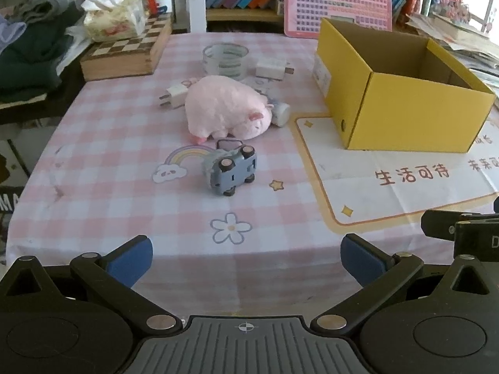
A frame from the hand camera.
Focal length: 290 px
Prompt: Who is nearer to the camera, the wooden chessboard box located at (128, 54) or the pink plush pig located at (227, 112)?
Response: the pink plush pig

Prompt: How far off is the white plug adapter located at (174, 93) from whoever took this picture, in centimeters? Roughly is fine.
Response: approx. 41cm

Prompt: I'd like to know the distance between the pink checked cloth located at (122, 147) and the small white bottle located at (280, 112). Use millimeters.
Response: approx. 215mm

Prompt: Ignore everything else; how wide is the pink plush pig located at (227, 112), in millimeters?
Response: approx. 73mm

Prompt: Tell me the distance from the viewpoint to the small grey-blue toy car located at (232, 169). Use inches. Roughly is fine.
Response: approx. 12in

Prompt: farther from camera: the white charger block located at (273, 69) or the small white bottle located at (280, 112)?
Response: the white charger block

